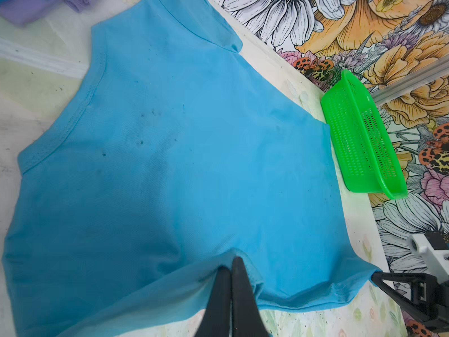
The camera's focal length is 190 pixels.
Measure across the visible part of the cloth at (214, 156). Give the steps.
Real size ≈ 59.9 cm
Opposite edges: (22, 181), (329, 142)
Apparent size = √((329 − 22)² + (181 − 142)²) = 309 px
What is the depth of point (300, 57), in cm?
59.0
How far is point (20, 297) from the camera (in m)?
0.13
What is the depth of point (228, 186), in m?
0.28
